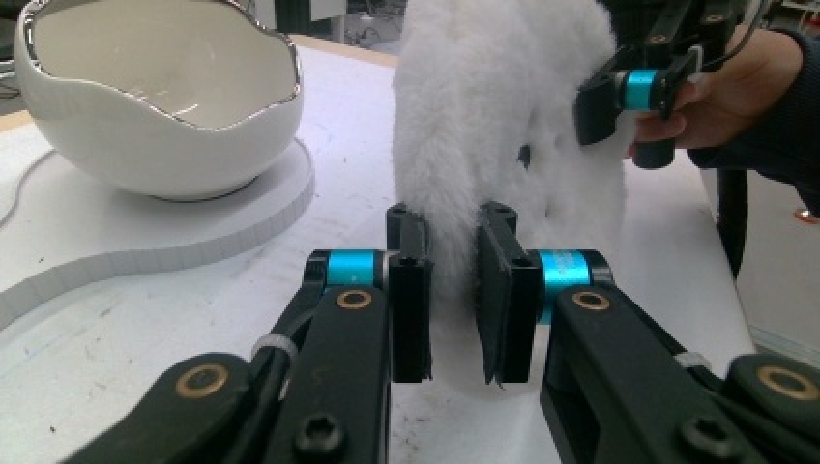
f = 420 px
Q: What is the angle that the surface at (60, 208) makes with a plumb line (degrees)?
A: 86°
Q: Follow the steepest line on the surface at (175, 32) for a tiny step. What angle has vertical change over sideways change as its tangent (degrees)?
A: 68°
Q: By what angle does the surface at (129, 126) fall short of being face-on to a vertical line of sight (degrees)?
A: 84°
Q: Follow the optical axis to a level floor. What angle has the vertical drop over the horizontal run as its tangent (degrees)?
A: 35°
